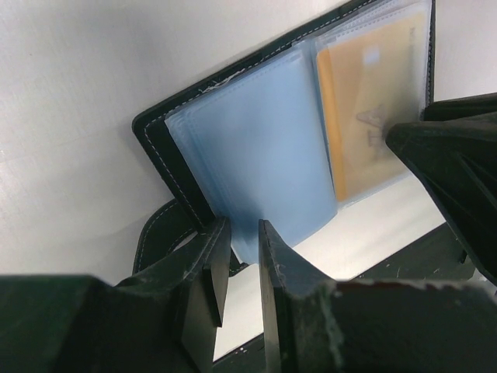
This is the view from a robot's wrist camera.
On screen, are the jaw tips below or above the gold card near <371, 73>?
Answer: below
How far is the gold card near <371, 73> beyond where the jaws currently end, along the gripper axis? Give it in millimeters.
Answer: 54 millimeters
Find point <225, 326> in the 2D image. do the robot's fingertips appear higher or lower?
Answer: higher
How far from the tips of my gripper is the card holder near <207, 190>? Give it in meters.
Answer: 0.026 meters
